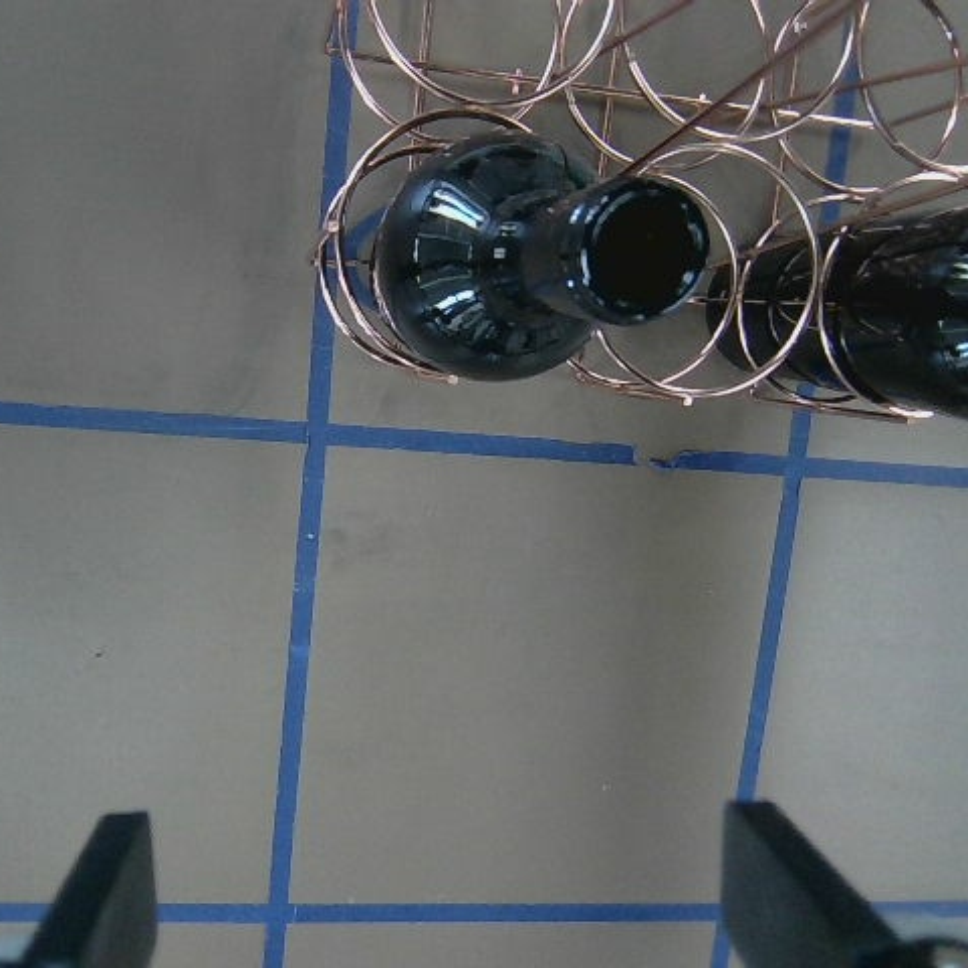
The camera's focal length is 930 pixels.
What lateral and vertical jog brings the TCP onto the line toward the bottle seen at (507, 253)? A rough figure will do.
Right by 2 centimetres, up by 11 centimetres

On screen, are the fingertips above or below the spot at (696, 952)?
Above

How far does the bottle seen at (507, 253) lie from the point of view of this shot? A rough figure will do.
23 centimetres

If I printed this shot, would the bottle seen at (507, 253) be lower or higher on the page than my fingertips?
Higher

